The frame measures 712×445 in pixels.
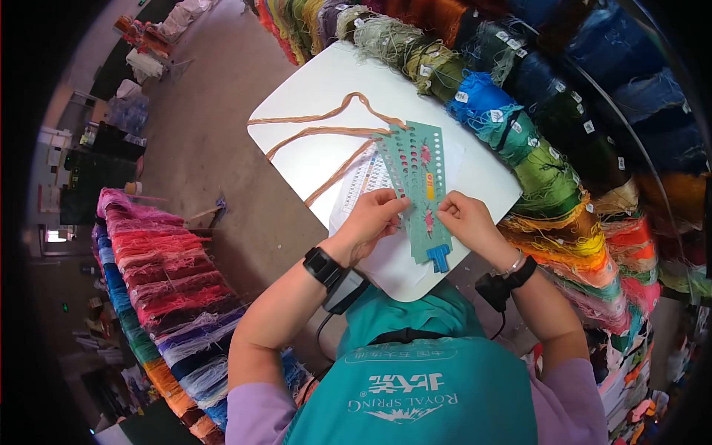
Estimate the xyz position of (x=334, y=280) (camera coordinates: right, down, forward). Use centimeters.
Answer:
(-5.4, 7.0, 30.0)

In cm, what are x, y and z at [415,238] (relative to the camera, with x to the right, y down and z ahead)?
(7.0, 1.7, 39.1)

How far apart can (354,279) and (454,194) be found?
0.729 feet

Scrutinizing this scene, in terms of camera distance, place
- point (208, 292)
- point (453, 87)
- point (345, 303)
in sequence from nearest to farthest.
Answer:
point (345, 303) < point (453, 87) < point (208, 292)

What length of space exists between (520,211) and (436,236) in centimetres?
21.0

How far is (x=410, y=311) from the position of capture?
408mm

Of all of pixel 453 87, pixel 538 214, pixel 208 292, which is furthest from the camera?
pixel 208 292

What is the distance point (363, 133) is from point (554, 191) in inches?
14.73

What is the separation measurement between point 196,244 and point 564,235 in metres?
1.486

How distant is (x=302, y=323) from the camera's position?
291mm

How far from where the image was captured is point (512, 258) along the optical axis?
307 mm

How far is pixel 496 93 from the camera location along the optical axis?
312 mm

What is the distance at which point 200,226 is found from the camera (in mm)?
1574

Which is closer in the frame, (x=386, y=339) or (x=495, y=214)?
(x=386, y=339)

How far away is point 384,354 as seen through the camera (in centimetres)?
25.1

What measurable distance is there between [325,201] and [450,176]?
0.249 metres

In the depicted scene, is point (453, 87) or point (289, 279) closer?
point (289, 279)

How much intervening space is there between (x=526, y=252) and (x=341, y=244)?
52.0cm

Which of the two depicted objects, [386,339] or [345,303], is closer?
[345,303]

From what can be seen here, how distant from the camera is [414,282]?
41.9 centimetres

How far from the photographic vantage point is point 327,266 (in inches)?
11.80

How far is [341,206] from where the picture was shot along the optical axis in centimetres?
43.6

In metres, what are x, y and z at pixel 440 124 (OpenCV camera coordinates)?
(0.136, -0.215, 0.425)
